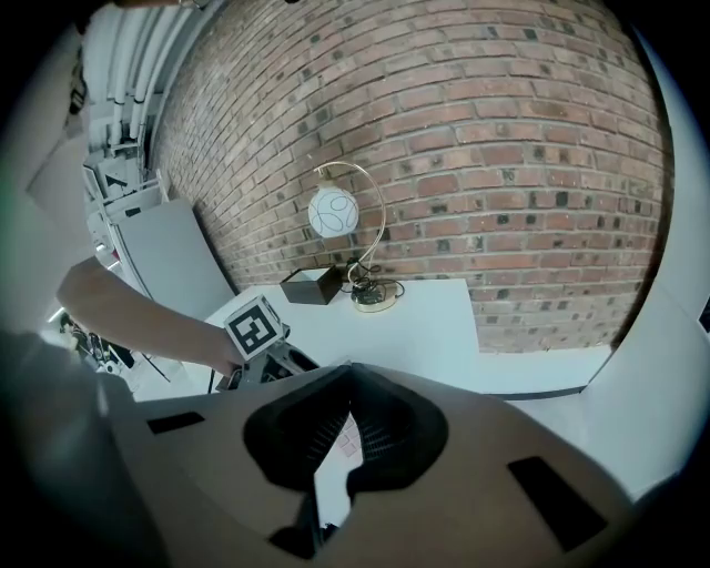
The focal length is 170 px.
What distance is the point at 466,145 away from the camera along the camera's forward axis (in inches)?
11.65

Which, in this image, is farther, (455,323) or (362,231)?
(362,231)

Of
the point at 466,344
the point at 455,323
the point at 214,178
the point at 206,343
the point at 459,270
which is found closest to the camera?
the point at 206,343

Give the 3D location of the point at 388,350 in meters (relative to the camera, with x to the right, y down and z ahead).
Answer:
(0.076, 0.152, 0.344)

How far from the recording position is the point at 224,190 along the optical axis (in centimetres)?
69.0

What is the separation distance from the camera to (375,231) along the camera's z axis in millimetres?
519

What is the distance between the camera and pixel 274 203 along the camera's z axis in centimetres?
61.6

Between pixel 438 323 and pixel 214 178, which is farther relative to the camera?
pixel 214 178

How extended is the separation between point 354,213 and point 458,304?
352mm

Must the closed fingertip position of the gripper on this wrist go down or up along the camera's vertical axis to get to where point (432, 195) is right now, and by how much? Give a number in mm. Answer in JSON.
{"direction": "up", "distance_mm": 279}

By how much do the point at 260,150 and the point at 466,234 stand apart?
0.783 meters

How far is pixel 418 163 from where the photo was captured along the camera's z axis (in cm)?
36.8

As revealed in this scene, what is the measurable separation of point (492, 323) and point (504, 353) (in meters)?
0.205

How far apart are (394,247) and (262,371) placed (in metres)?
0.471

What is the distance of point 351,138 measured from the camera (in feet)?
1.284

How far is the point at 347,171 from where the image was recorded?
449 millimetres

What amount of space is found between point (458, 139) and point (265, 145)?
63.7 centimetres

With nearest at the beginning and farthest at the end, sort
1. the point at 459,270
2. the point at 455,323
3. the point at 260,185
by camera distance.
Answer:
the point at 455,323
the point at 459,270
the point at 260,185

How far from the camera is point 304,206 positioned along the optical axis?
574 millimetres

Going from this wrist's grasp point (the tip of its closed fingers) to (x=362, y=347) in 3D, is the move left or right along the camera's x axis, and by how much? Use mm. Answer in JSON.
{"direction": "right", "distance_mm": 26}

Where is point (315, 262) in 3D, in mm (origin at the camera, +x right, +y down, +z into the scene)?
(-161, -74, 692)

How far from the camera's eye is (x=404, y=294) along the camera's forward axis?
19.63 inches

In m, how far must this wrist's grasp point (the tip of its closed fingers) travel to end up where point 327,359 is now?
0.295

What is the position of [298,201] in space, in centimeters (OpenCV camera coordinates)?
(-20.2, -29.0, 57.0)

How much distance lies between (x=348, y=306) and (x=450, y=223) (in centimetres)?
39.1

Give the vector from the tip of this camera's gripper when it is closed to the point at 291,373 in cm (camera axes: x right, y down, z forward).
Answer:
(-8.6, 8.6, 11.6)
